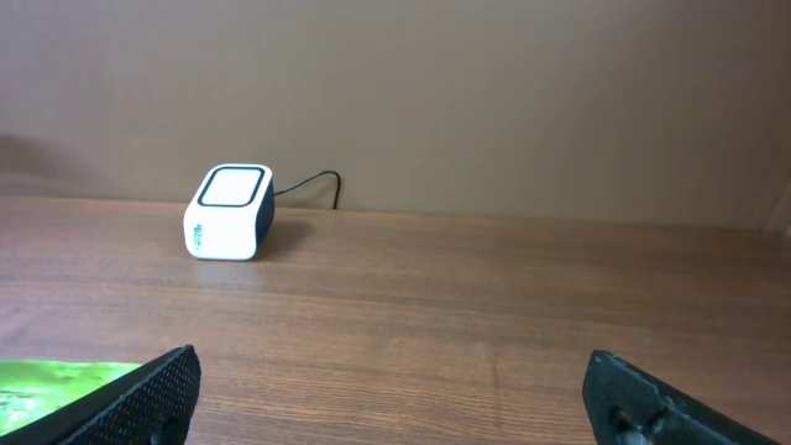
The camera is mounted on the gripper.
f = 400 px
1. In this image, would the green bag at pixel (x=50, y=383) be right or left of the scanner at pixel (x=231, y=214)?
left
2. To reach the scanner at pixel (x=231, y=214), which vertical direction in the picture must the green bag at pixel (x=50, y=383) travel?
up
3. Would a robot that picked up the green bag at pixel (x=50, y=383) and carried it to the scanner at pixel (x=231, y=214) need to move it farther from the camera or closer to the camera?
farther
